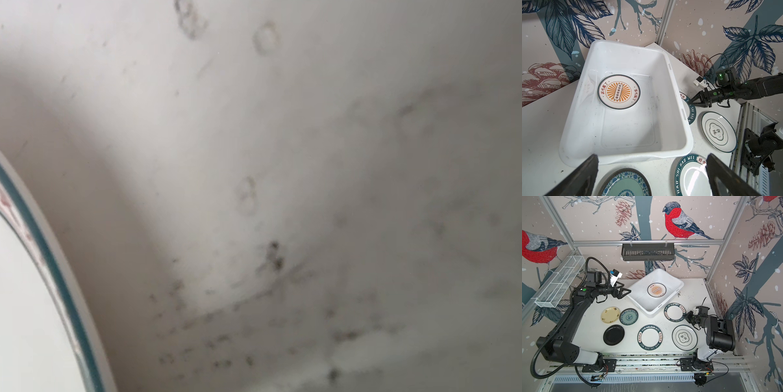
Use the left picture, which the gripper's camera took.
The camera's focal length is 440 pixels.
Depth reading at pixel (x=144, y=302)?
(A) 9cm (B) 16cm (C) 3cm (D) 5cm
-> A
Estimate the distance from the camera to pixel (x=43, y=103).
(A) 14cm (B) 4cm (C) 10cm (D) 7cm
-> C
How far does pixel (x=326, y=377) sit from pixel (x=227, y=102)?
(A) 9cm (B) 4cm (C) 34cm (D) 17cm
-> B
Is pixel (x=252, y=42) out past 9cm from the camera?
(A) Yes (B) No
-> B
Okay, pixel (x=359, y=365) versus pixel (x=86, y=168): which one's closer to the camera?
(A) pixel (x=359, y=365) (B) pixel (x=86, y=168)
-> A
Depth estimate for pixel (x=326, y=377), please.
(A) 2cm (B) 7cm (C) 1cm (D) 3cm
-> B
Could you estimate how far pixel (x=227, y=102) is from the camera?
(A) 4cm (B) 12cm (C) 7cm
-> C
What's the spatial distance between pixel (x=43, y=103) and pixel (x=359, y=365)?
(A) 42cm (B) 8cm (C) 14cm (D) 25cm
-> B
